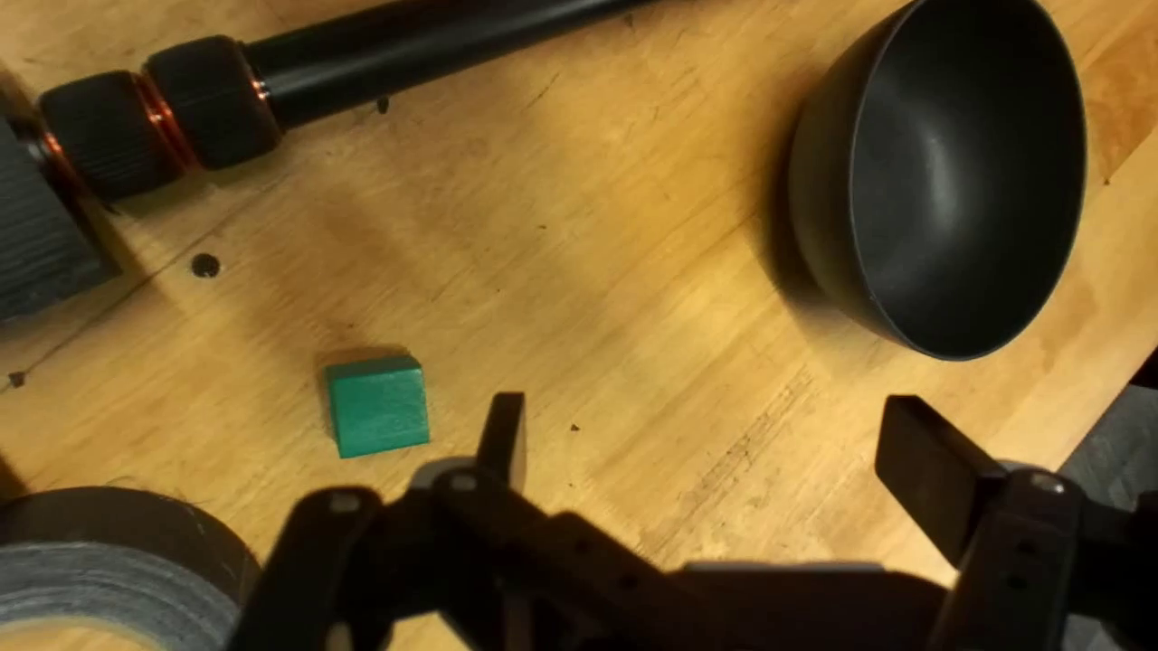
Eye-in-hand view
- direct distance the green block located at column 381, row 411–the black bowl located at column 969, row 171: 13.1 inches
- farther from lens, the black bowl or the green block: the black bowl
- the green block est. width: 1.4 inches
